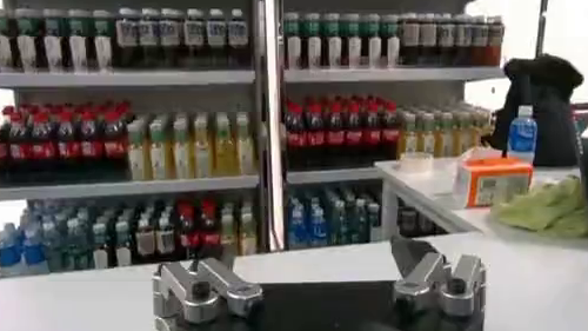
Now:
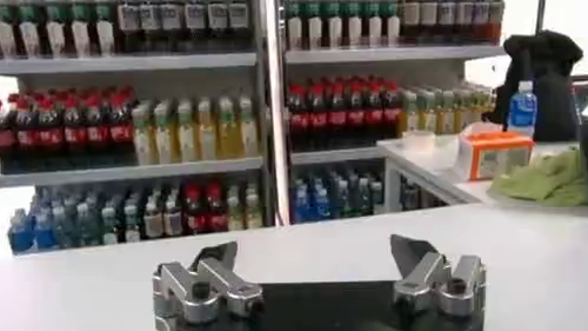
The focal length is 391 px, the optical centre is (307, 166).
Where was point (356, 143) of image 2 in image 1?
[354, 163]
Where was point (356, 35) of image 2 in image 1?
[356, 55]
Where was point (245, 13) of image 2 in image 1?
[244, 31]
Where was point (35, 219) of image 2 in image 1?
[25, 234]
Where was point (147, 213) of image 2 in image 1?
[139, 230]
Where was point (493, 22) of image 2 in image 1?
[492, 45]
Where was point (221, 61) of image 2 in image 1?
[219, 78]
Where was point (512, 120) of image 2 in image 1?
[511, 146]
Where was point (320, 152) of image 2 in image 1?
[317, 172]
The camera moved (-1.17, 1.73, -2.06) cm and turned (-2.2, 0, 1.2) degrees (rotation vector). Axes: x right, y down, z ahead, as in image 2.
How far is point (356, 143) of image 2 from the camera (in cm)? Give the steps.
In image 1: (354, 163)
Lens distortion: small
With the camera's turn undone = (354, 163) rotated by (2.2, 0, -1.2) degrees = (354, 147)
Parallax in y = 147 − 143 = 4 px, too small to triangulate
Estimated depth ≈ 147.4 cm
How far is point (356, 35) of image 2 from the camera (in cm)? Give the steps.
In image 1: (356, 55)
Lens distortion: small
With the camera's turn undone = (356, 55) rotated by (2.2, 0, -1.2) degrees = (354, 38)
Parallax in y = 38 − 35 = 3 px, too small to triangulate
Estimated depth ≈ 140.6 cm
